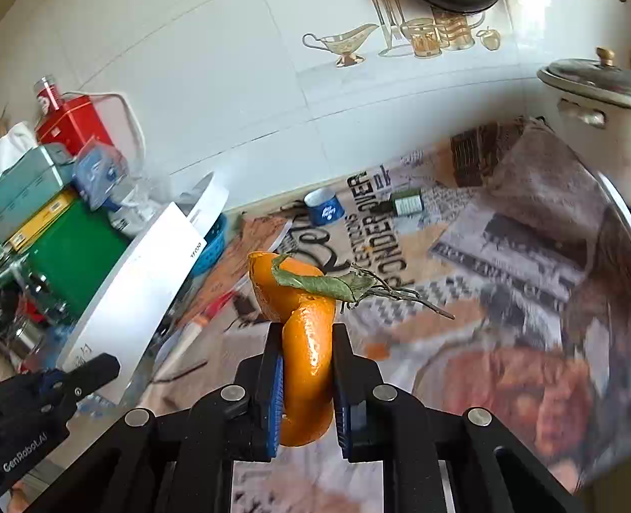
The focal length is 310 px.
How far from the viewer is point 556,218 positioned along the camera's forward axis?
31.6 cm

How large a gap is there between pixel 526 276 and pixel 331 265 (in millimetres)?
268

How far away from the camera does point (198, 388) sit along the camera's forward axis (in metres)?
0.339

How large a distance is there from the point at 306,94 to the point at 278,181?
17.6 centimetres

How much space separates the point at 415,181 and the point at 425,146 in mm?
71

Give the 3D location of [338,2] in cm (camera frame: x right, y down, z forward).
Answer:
(4.2, -40.6, 36.8)

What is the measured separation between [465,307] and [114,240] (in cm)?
55.5

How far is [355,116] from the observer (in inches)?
19.46

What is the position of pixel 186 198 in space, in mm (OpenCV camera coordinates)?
(-234, -107, 520)

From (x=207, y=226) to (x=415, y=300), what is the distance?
32.6cm

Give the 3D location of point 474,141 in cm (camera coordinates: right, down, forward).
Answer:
(30.1, -21.4, 49.6)

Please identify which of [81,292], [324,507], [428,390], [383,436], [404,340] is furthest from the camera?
[81,292]

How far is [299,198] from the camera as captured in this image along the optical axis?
58.1cm

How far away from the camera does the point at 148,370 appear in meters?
0.368

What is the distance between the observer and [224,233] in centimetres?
55.5

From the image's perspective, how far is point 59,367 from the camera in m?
0.145

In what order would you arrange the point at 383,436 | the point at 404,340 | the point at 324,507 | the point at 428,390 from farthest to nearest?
the point at 404,340 > the point at 428,390 > the point at 324,507 > the point at 383,436

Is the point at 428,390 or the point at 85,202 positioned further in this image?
the point at 85,202

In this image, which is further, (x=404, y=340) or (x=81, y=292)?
(x=81, y=292)

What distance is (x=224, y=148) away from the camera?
53.2 centimetres

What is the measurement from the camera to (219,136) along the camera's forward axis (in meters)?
0.517

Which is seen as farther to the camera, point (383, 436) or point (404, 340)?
point (404, 340)

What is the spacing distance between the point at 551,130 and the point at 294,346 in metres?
0.475
